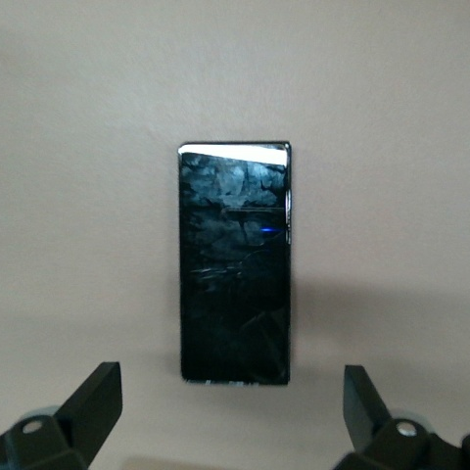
Operator: Give the end-effector-frame move to the long slim black phone at pixel (235, 185), all three parts. Measure in cm. A rough figure will do.
Robot: 0 centimeters to the left; 8 centimeters up; 9 centimeters forward.
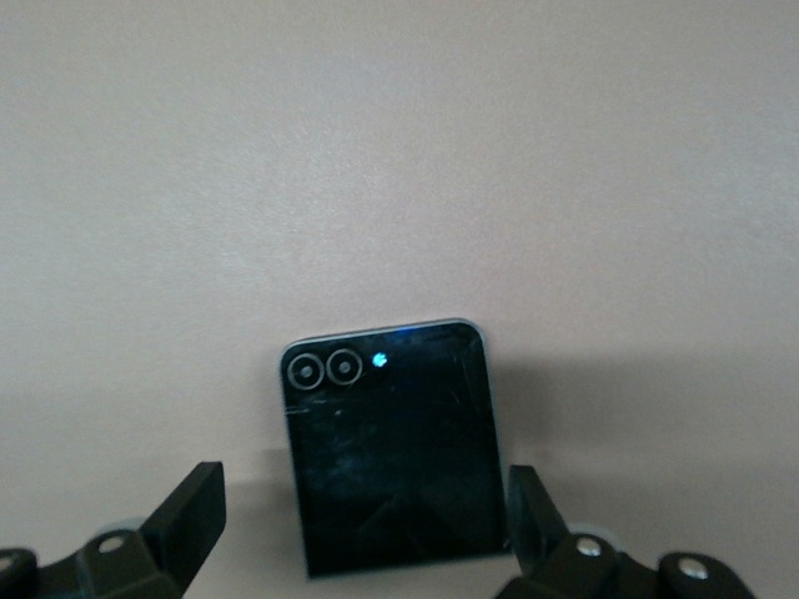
Operator: Give the end-effector-frame move to the small square black phone at pixel (390, 411), all three parts. Measure in cm. A rough figure will do.
Robot: 1 centimeter to the right; 2 centimeters up; 1 centimeter forward.
